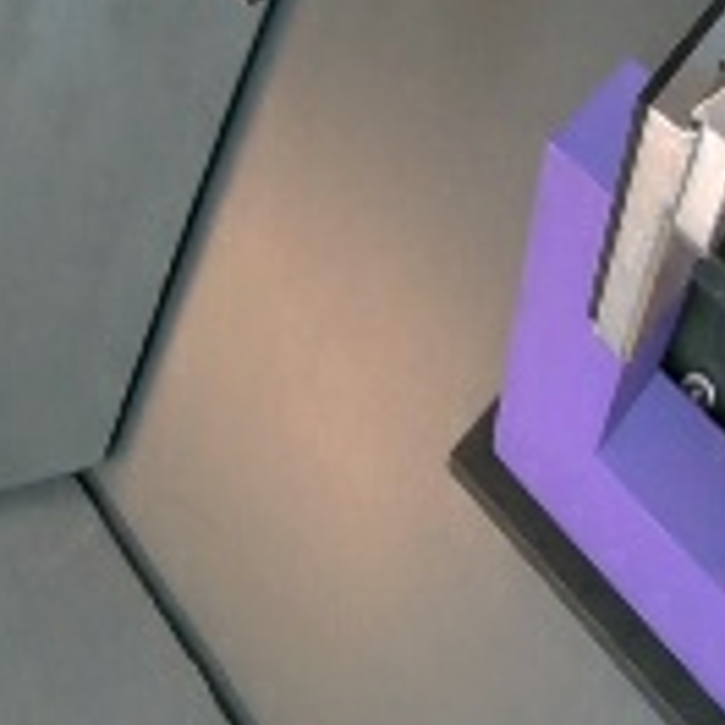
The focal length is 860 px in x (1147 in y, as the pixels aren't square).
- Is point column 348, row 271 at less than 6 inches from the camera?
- No.
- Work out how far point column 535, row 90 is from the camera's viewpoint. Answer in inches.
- 11.0 inches.
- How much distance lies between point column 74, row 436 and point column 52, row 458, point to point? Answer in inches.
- 0.5 inches.
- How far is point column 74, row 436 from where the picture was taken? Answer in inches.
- 15.4 inches.
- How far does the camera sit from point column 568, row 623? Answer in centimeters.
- 28.5 centimeters.
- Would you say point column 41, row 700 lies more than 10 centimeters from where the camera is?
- Yes.
